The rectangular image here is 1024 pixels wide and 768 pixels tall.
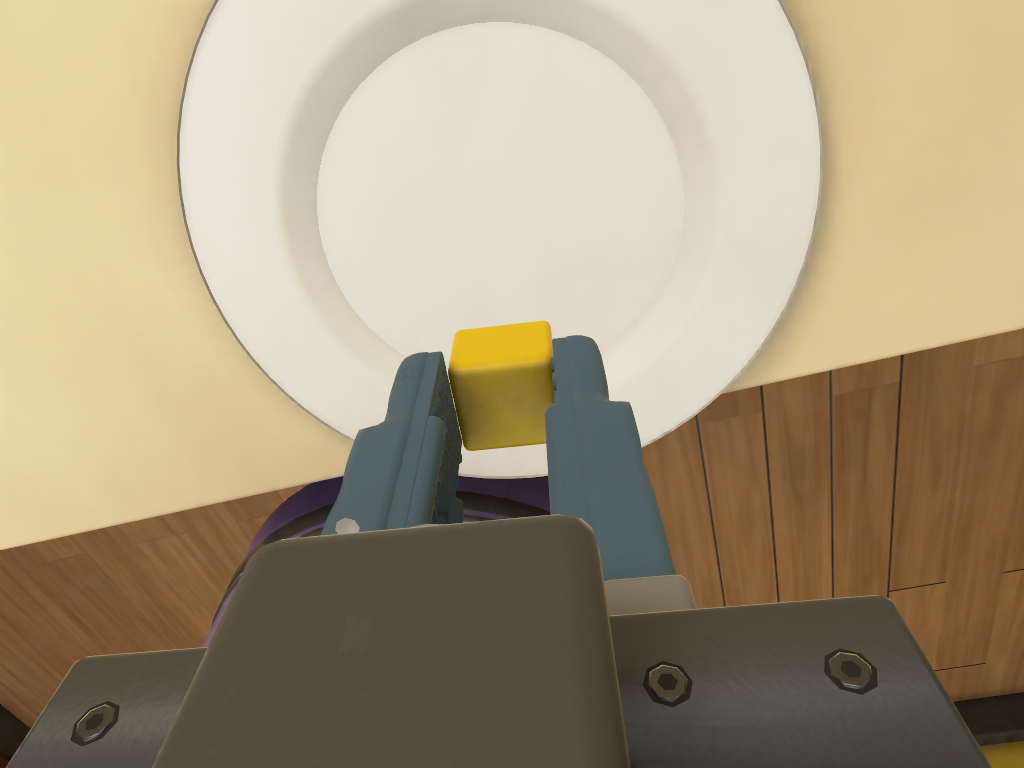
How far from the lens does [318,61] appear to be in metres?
0.23

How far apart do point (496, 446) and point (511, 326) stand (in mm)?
32

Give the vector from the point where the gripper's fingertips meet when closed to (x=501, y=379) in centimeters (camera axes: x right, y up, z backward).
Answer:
(-0.1, 0.3, 0.4)

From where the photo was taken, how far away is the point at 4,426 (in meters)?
0.34

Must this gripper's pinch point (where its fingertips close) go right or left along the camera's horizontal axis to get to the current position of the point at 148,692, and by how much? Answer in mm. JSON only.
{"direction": "left", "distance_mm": 39}

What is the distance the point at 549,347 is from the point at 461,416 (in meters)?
0.03

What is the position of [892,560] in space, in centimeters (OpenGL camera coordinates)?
(89.5, -41.5, -149.9)

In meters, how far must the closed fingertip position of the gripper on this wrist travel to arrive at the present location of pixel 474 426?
0.01

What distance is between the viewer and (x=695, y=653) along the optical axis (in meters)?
0.07

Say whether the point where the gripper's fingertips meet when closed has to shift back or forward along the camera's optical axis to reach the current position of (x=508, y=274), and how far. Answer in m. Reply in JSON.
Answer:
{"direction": "forward", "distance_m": 0.130}

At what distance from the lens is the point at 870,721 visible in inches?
2.30

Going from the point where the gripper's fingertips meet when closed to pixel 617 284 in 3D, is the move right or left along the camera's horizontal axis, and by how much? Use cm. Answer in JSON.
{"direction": "right", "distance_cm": 5.0}

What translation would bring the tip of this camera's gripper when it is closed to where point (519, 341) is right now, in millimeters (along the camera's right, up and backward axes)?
(4, 13, -2)

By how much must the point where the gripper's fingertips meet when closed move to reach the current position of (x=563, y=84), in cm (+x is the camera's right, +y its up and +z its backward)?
(2.2, 11.8, -8.8)

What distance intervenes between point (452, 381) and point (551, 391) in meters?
0.02

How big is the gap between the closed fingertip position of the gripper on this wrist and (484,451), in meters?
0.17

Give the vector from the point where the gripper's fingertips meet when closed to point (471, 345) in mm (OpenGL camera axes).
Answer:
(-8, 12, -3)

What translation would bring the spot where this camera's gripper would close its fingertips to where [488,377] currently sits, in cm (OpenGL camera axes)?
(-0.4, 0.4, 0.4)

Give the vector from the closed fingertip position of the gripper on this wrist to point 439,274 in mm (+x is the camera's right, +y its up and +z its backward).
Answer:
(-31, 52, -130)

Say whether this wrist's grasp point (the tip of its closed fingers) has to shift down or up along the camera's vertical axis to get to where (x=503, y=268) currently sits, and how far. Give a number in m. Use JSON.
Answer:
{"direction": "up", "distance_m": 0.054}
